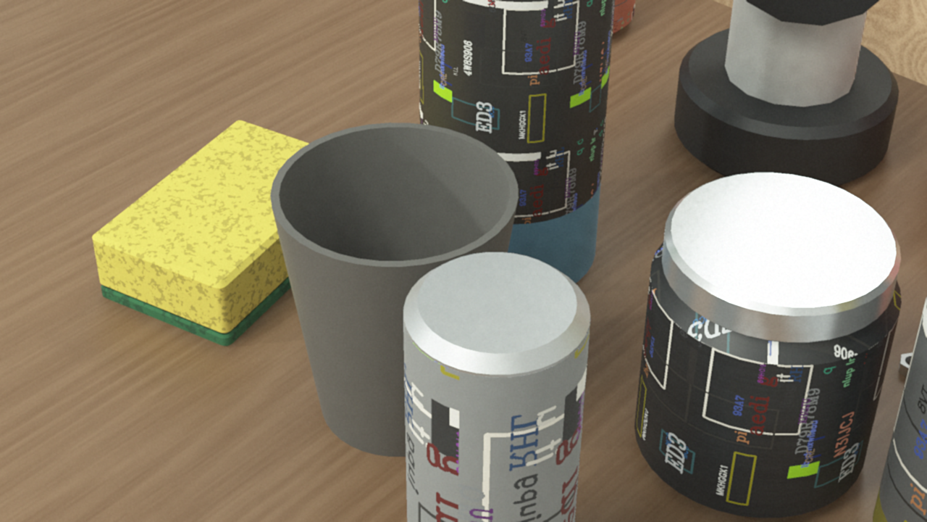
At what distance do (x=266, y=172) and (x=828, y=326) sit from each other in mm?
267

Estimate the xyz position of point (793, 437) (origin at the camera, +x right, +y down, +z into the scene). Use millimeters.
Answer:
(111, 59, 523)

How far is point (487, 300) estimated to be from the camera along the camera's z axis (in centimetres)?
43.9

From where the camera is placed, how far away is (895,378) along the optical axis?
0.614 m

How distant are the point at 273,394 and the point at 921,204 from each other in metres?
0.310

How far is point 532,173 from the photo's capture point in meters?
0.610

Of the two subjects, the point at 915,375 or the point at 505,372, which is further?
the point at 915,375

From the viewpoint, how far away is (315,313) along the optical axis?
0.538 meters

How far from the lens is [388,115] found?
0.761m

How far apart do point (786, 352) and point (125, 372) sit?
26.2 centimetres

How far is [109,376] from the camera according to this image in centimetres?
61.1

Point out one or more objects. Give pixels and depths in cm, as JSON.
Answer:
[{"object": "sponge", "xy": [203, 239], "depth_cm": 62.7}]

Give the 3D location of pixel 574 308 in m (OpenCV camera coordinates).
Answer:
(0.031, 0.013, 0.436)

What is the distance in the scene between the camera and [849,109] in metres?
0.704

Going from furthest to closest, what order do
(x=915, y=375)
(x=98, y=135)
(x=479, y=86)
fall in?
(x=98, y=135) → (x=479, y=86) → (x=915, y=375)

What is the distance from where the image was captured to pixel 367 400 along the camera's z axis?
556mm

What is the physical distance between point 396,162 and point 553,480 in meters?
0.167

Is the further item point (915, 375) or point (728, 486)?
point (728, 486)
